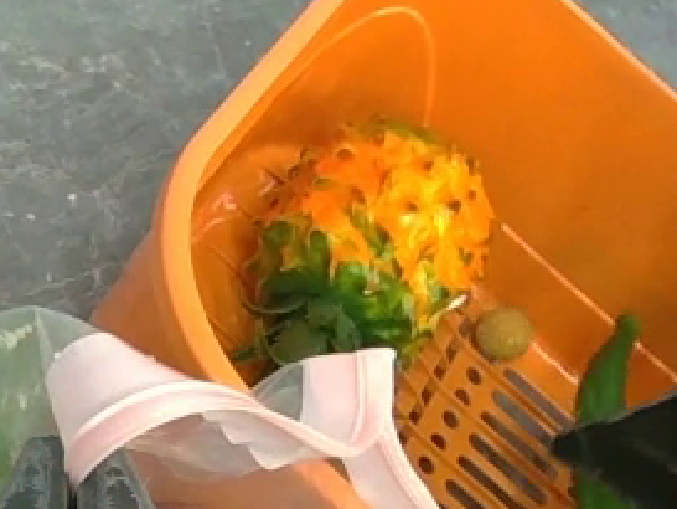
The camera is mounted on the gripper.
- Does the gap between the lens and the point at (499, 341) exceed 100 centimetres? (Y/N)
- N
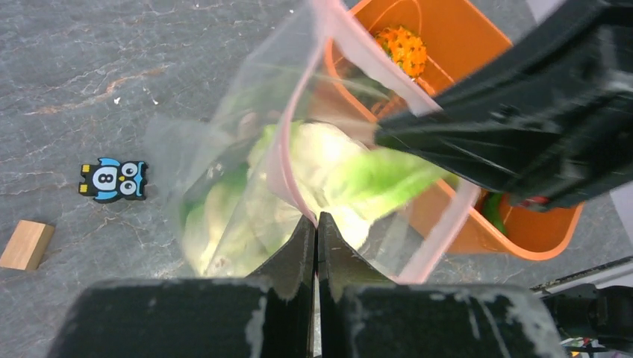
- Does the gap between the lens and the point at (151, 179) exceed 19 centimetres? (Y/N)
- Y
